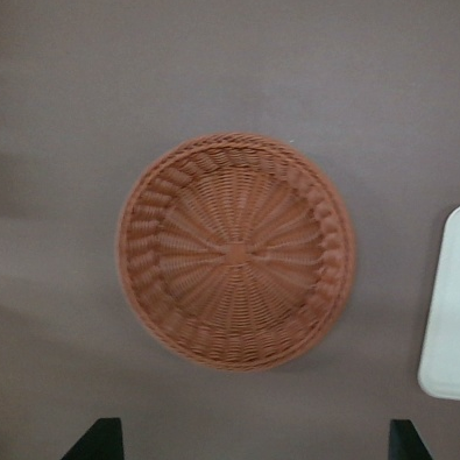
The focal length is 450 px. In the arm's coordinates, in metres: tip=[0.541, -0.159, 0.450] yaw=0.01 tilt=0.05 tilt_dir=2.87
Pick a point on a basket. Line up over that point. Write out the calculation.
Basket: pixel (236, 250)
Spot straight below the gripper: (297, 270)
Offset right in the picture: about -0.079 m
Offset up in the picture: about 0.026 m
Picture right, in the arm's axes = (cos(yaw), sin(yaw)) = (cos(0.01), sin(0.01)) = (1.000, 0.010)
Picture up, in the arm's axes = (-sin(yaw), cos(yaw)) = (-0.010, 1.000)
Move = offset right * picture right + offset up * picture up = -0.079 * (1.000, 0.010) + 0.026 * (-0.010, 1.000) = (-0.079, 0.025) m
New position = tip + move = (0.541, -0.159) + (-0.079, 0.025) = (0.462, -0.134) m
Length of the move = sqrt((-0.079)^2 + 0.025^2) = 0.083 m
Lined up before the move (within 0.02 m)? 0.083 >= 0.02, so no
